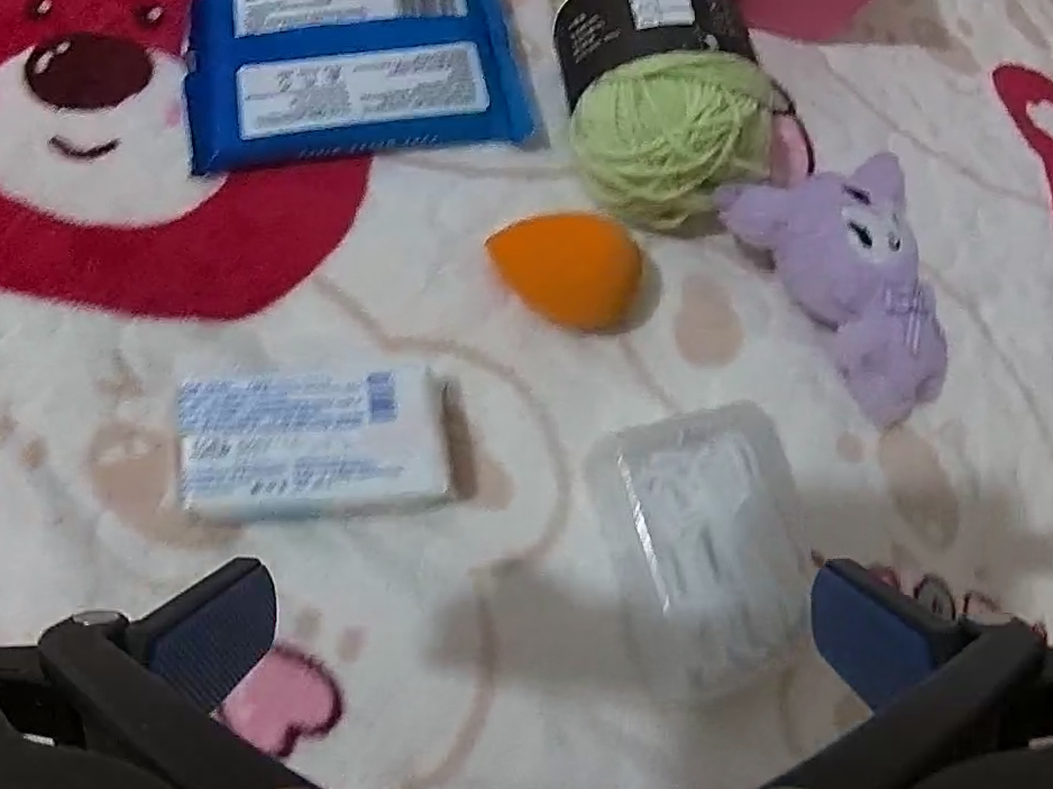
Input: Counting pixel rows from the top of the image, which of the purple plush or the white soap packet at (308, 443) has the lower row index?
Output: The purple plush.
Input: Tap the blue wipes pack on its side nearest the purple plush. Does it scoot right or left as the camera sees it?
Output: Left.
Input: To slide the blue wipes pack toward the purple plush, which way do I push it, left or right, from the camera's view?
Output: Right.
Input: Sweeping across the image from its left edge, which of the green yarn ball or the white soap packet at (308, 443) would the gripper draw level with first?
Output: The white soap packet.
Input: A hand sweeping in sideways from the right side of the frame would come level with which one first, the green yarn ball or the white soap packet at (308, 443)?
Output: The green yarn ball.
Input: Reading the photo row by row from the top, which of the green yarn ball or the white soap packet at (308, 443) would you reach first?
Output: The green yarn ball.
